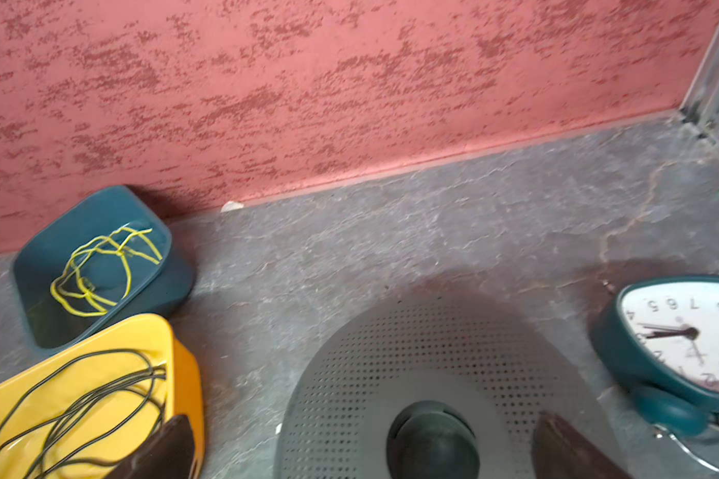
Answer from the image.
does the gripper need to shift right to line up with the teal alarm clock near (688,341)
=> Yep.
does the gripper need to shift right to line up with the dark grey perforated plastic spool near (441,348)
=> Yep.
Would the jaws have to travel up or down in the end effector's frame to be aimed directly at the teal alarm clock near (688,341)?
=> Down.
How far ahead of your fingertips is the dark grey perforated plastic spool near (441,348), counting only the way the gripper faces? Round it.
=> 12 cm.
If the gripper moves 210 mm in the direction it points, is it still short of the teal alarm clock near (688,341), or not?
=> Nope.
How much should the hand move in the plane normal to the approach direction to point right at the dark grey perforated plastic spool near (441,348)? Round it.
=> Right 6 cm, down 9 cm.
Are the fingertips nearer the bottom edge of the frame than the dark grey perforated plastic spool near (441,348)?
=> Yep.
